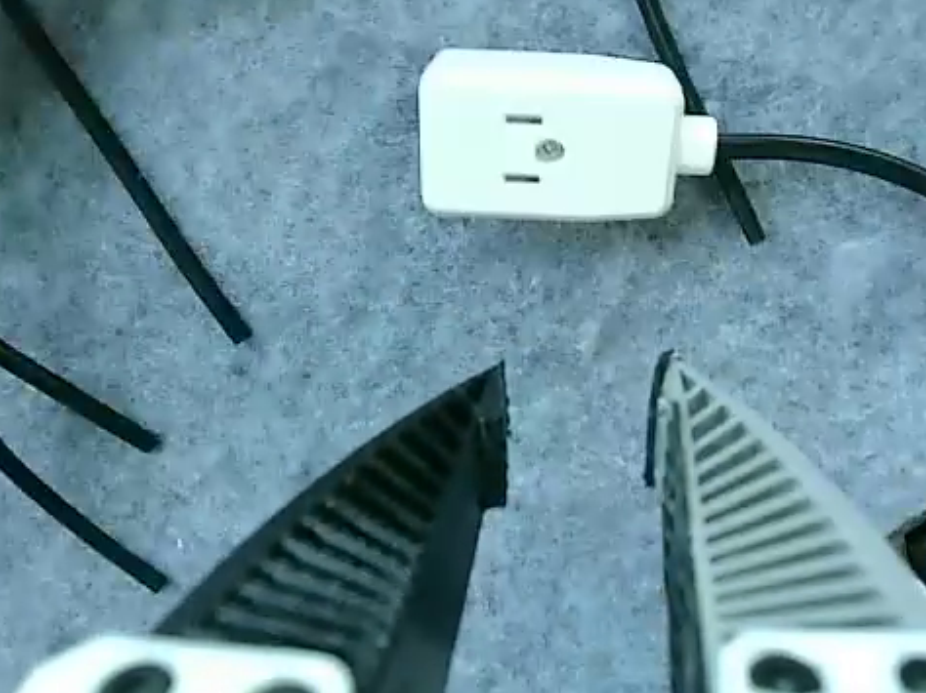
From this photo, how wide is the plug located at (528,135)?
Options: 0.15 metres | 0.03 metres | 0.05 metres | 0.09 metres
=> 0.03 metres
wondering how long the plug located at (528,135) is
Options: 0.05 metres | 0.03 metres | 0.02 metres
=> 0.05 metres
What is the distance between the camera and the plug located at (528,135)?
Options: 0.16 metres | 0.22 metres | 0.11 metres | 0.08 metres
=> 0.16 metres
